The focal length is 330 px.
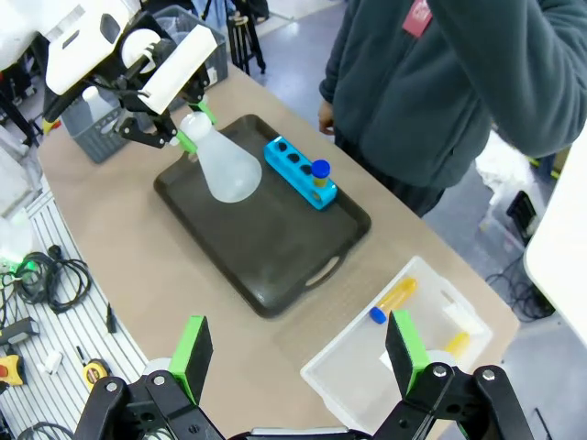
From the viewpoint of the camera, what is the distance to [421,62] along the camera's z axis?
1.586ft

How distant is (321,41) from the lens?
7.370 ft

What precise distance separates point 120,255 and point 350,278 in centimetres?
47.4

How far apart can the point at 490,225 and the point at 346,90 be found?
1.350 m

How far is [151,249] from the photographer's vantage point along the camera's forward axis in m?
0.639

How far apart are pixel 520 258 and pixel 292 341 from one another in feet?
5.067

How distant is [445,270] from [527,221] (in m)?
1.224

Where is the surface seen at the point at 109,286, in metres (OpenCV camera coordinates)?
(-0.381, 0.126, 0.607)

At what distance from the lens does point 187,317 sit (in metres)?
0.588

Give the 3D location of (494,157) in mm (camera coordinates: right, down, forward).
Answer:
(1239, -422, 1772)

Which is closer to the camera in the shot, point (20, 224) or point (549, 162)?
point (20, 224)

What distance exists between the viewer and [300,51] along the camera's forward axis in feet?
7.179

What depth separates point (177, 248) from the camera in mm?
641

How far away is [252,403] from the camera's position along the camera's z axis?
52.8 cm

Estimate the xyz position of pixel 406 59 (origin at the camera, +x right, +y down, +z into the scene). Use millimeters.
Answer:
(195, -289, 507)

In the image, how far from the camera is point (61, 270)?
746 millimetres

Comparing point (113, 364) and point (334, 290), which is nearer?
point (334, 290)

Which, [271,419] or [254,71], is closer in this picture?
[271,419]

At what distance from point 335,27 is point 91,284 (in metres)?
2.523

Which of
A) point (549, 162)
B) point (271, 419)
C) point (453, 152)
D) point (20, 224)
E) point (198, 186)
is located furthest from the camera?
point (549, 162)

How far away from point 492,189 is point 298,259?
1587 millimetres

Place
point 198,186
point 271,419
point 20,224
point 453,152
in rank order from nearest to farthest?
point 271,419 → point 453,152 → point 198,186 → point 20,224

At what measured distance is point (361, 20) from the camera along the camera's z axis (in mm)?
536
